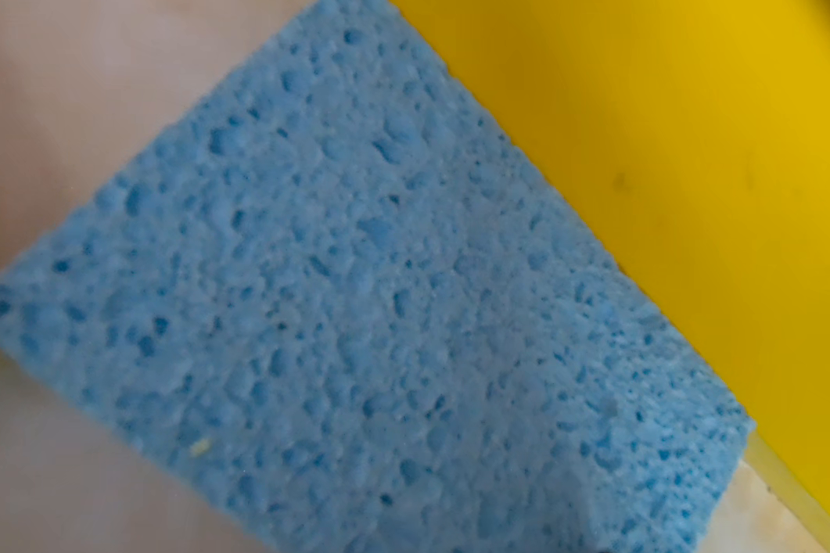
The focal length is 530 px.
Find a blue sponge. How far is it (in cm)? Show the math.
Position in the image: (326, 304)
Endpoints: (261, 538), (595, 238)
Size in the image = sqrt((595 - 261)^2 + (538 - 238)^2) = 449 px
Actual size: about 7.4 cm
Distance from the camera = focal length * actual size / size in the image = 530 * 7.4 / 449 = 8.7 cm
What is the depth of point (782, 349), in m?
0.128
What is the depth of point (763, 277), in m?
0.127
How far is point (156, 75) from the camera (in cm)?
9.1
